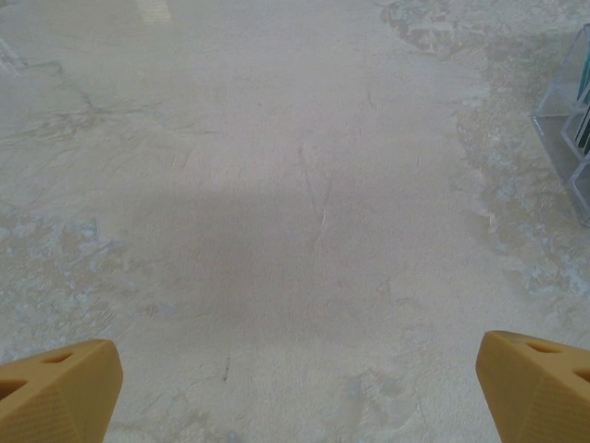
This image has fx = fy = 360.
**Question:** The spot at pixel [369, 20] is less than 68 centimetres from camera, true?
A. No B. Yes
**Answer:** B

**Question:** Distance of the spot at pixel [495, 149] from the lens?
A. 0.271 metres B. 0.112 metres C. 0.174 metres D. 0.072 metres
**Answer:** A

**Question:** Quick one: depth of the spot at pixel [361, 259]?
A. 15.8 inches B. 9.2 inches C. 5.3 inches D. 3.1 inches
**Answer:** B

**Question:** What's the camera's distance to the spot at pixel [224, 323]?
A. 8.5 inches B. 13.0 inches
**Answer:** A

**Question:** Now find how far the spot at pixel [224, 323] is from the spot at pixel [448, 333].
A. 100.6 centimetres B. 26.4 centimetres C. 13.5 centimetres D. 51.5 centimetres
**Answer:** C

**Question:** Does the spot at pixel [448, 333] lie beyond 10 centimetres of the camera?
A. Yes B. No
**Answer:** A

